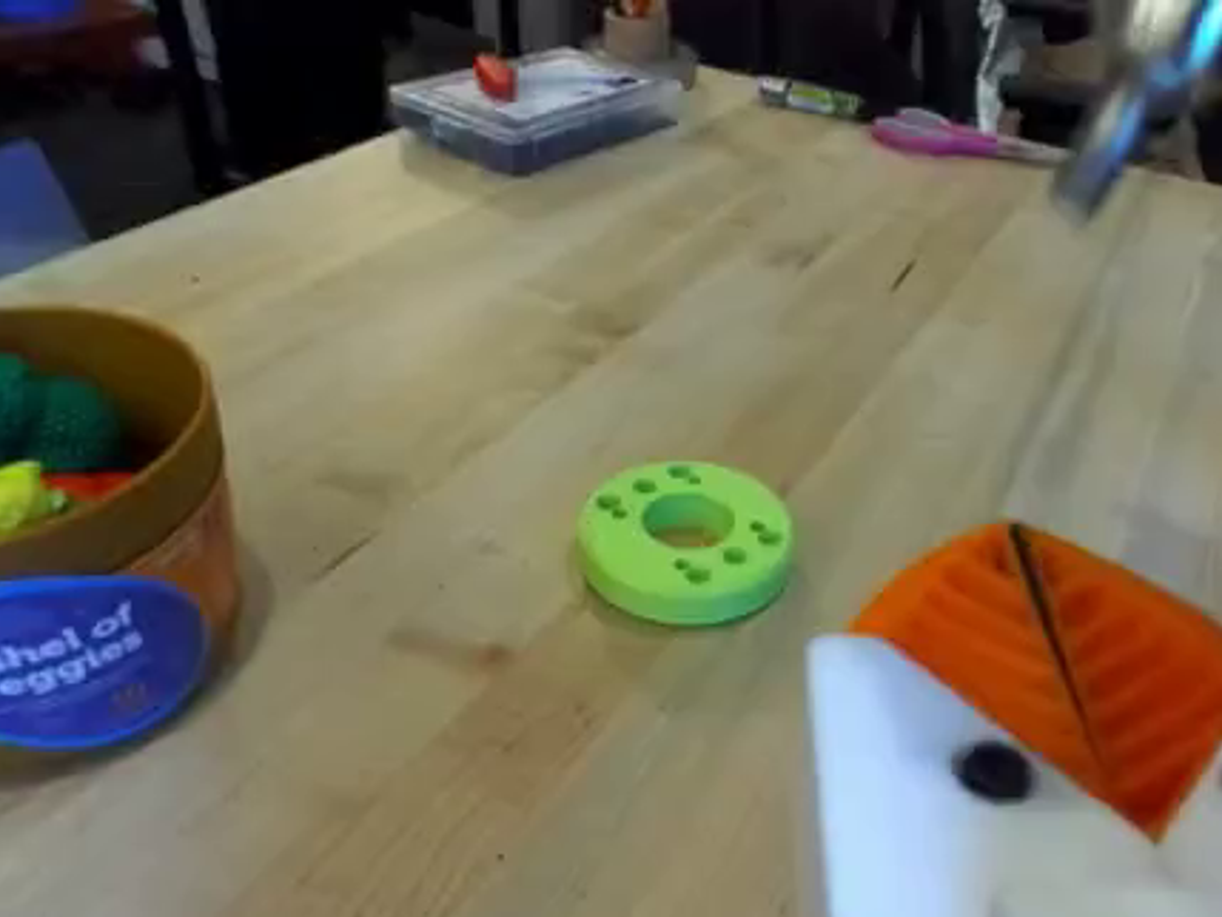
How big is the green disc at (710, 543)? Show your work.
Actual size ≈ 8.5 cm
Edges: (579, 543), (793, 543)
Size in the image = 793 - 579 = 214 px
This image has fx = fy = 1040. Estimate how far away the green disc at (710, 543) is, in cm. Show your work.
Depth = focal length · actual size / size in the image = 1040 · 8.5 / 214 = 41.3 cm
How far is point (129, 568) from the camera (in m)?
0.29
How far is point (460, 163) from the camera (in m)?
0.76
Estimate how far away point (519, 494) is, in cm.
45.8
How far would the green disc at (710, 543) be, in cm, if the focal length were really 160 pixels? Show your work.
Depth = focal length · actual size / size in the image = 160 · 8.5 / 214 = 6.4 cm
